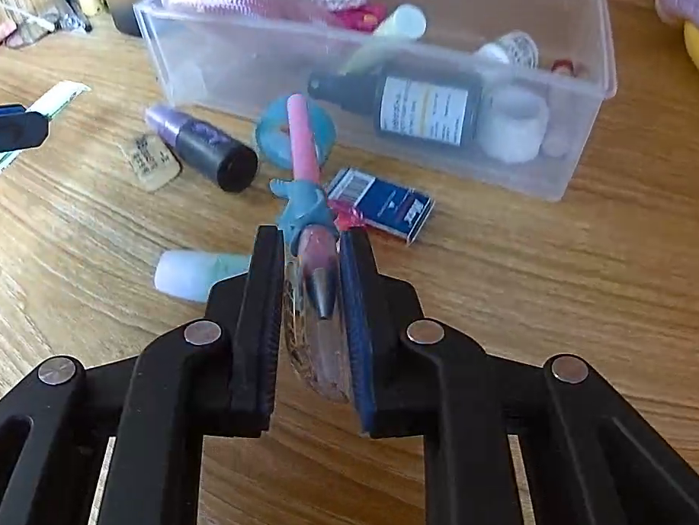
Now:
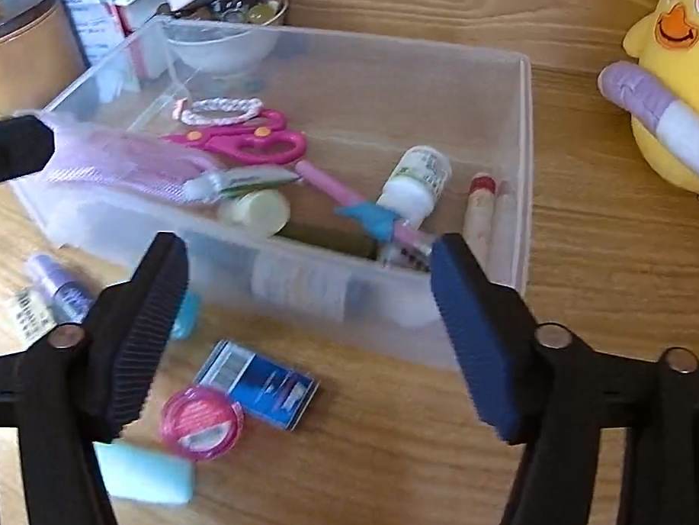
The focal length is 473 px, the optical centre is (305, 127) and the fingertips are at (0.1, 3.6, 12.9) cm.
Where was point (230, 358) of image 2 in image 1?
[354, 180]
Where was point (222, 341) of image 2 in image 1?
[345, 168]
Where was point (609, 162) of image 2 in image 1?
[665, 70]
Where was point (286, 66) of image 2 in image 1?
out of view
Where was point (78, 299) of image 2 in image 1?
[205, 130]
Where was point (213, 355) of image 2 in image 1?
[339, 177]
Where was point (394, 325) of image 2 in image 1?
[498, 162]
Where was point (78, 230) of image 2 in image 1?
[199, 86]
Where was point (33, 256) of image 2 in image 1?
[149, 108]
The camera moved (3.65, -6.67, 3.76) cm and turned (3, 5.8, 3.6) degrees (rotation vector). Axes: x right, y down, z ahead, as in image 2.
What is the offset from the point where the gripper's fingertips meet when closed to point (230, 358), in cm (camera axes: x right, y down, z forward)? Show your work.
Same point in image 1: (354, 180)
Lens distortion: too large to triangulate
Depth ≈ 19.5 cm
Right of the camera ≈ -3.4 cm
Down from the camera ≈ 10.5 cm
Offset = (right, down, depth) - fingertips = (-3.4, 10.5, 19.5) - (0.1, 3.6, 12.9) = (-3.5, 6.9, 6.6) cm
Between the fingers? no
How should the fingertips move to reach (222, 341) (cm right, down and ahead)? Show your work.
Same point in image 1: (345, 168)
Lens distortion: too large to triangulate
Depth ≈ 20.2 cm
Right of the camera ≈ -3.9 cm
Down from the camera ≈ 10.0 cm
Offset = (right, down, depth) - fingertips = (-3.9, 10.0, 20.2) - (0.1, 3.6, 12.9) = (-4.0, 6.4, 7.3) cm
Between the fingers? no
